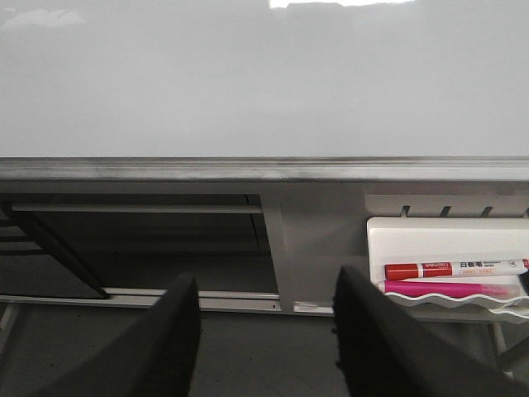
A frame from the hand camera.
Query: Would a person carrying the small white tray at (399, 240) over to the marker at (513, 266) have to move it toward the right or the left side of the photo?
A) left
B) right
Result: B
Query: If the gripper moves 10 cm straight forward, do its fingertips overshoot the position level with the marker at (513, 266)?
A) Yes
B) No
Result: B
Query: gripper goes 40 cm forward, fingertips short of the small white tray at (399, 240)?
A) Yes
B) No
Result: B
